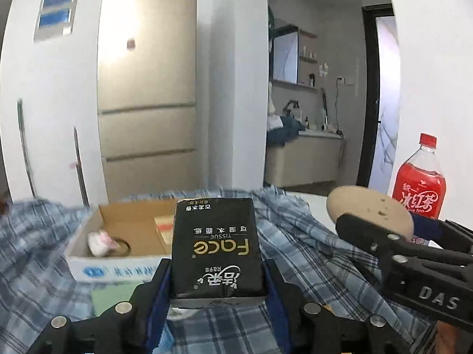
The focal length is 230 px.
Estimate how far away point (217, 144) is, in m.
1.618
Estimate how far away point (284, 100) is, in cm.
184.0
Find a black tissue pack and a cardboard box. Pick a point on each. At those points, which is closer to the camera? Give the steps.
Black tissue pack: at (216, 255), depth ≈ 11.3 cm
Cardboard box: at (132, 221), depth ≈ 41.6 cm
Comparison: 11.3 < 41.6
Answer: black tissue pack
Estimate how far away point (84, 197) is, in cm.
125.3
